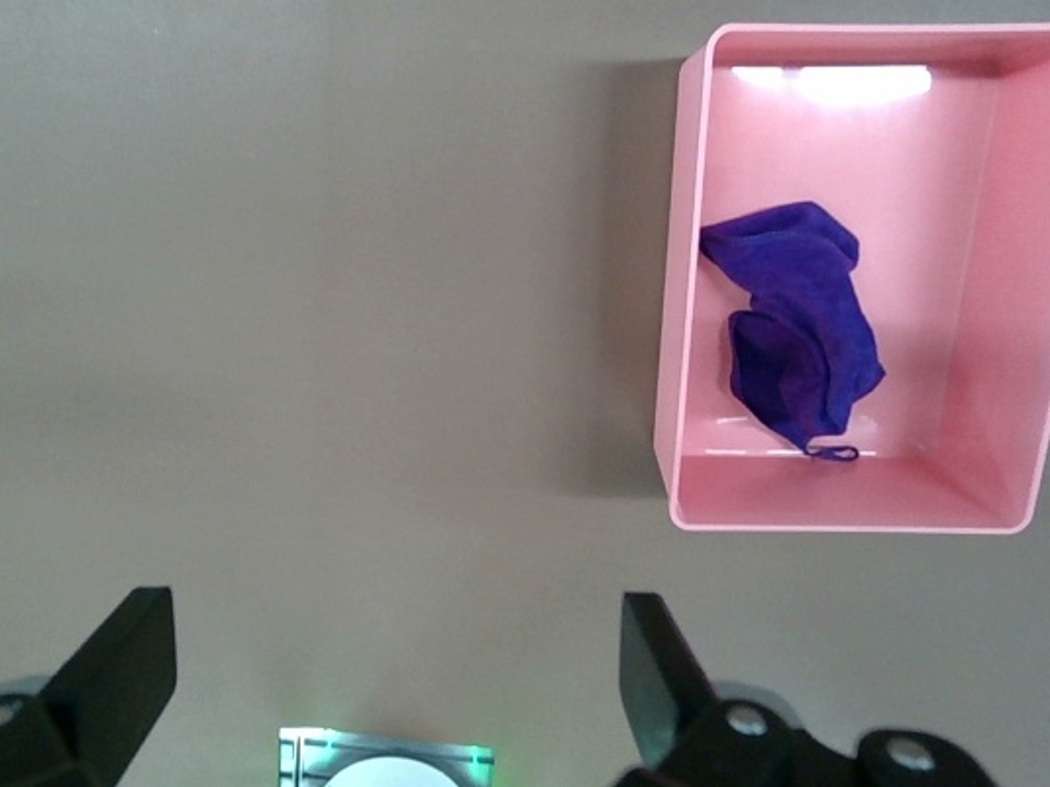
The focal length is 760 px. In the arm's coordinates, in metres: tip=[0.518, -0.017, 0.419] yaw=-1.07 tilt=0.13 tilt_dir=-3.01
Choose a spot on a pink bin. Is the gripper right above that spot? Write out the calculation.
Pink bin: pixel (687, 293)
Where the gripper would land: (462, 279)
Offset right in the image: about 0.144 m
Offset up in the image: about 0.008 m
Image right, in the arm's axes = (cos(yaw), sin(yaw)) = (cos(-1.07), sin(-1.07)) = (0.480, -0.877)
Image up, in the arm's axes = (-sin(yaw), cos(yaw)) = (0.877, 0.480)
Move = offset right * image right + offset up * image up = 0.144 * (0.480, -0.877) + 0.008 * (0.877, 0.480) = (0.076, -0.122) m
Goal = tip + move = (0.518, -0.017) + (0.076, -0.122) = (0.594, -0.139) m
Distance to move = sqrt(0.076^2 + (-0.122)^2) = 0.144 m
Lined up (within 0.02 m)? 0.144 >= 0.02, so no
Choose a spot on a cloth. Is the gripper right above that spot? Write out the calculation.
Cloth: pixel (799, 324)
Where the gripper would land: (462, 279)
Offset right in the image: about 0.231 m
Offset up in the image: about -0.022 m
Image right, in the arm's axes = (cos(yaw), sin(yaw)) = (cos(-1.07), sin(-1.07)) = (0.480, -0.877)
Image up, in the arm's axes = (-sin(yaw), cos(yaw)) = (0.877, 0.480)
Move = offset right * image right + offset up * image up = 0.231 * (0.480, -0.877) + (-0.022) * (0.877, 0.480) = (0.092, -0.213) m
Goal = tip + move = (0.518, -0.017) + (0.092, -0.213) = (0.610, -0.230) m
Distance to move = sqrt(0.092^2 + (-0.213)^2) = 0.232 m
Lined up (within 0.02 m)? 0.232 >= 0.02, so no
